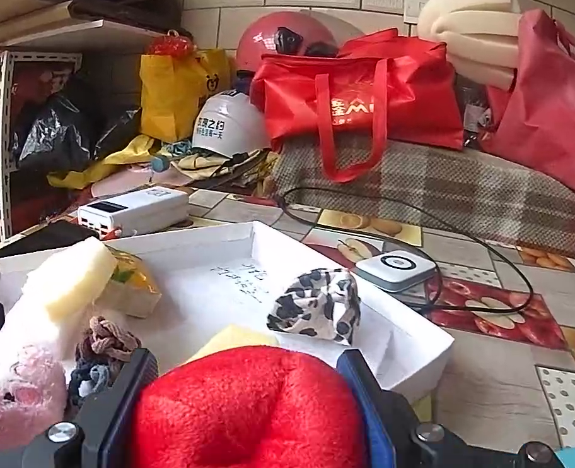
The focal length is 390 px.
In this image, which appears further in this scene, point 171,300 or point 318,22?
point 318,22

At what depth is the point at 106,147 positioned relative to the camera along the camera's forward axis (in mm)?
880

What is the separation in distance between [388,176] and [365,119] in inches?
4.39

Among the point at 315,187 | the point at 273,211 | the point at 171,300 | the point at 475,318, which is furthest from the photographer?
the point at 315,187

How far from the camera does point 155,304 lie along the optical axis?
0.979 ft

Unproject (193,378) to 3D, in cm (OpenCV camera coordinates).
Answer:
(-2.3, 3.5, 8.9)

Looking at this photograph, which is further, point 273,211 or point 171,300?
point 273,211

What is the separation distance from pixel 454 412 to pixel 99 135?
0.977 metres

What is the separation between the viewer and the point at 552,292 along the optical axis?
1.321ft

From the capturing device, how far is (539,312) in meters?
0.358

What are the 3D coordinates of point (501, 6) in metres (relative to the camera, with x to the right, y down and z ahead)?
(0.421, -0.436, 0.569)

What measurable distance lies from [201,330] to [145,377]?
18.1 centimetres

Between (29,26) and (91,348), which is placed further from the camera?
(29,26)

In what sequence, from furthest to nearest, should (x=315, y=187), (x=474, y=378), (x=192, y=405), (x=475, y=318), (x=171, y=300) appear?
(x=315, y=187) > (x=475, y=318) > (x=171, y=300) > (x=474, y=378) > (x=192, y=405)

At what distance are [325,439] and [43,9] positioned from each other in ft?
2.970

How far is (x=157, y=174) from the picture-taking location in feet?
2.684

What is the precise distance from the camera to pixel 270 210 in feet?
1.950

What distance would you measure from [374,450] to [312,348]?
16.5cm

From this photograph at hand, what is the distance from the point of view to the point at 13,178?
34.37 inches

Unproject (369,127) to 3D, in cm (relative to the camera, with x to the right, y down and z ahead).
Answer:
(14.4, -18.3, 64.3)

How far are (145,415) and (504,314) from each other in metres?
0.375

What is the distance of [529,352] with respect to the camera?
290mm

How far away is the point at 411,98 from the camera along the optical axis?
2.019ft
